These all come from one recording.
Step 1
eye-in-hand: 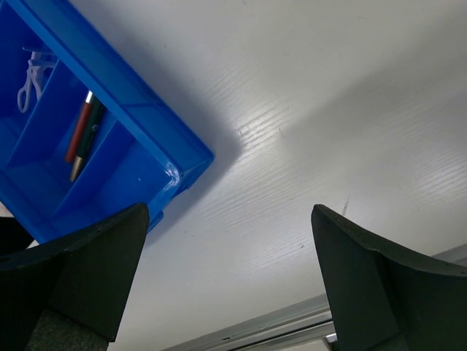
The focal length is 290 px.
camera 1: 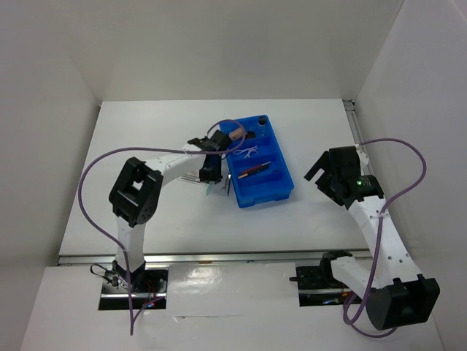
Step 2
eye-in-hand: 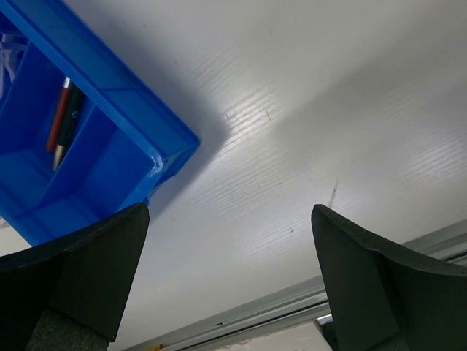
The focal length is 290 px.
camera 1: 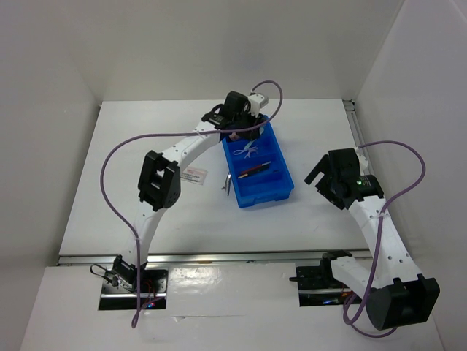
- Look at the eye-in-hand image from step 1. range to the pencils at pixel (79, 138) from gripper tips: 281 millimetres
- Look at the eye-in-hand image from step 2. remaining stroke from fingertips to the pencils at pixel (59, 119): 176 millimetres
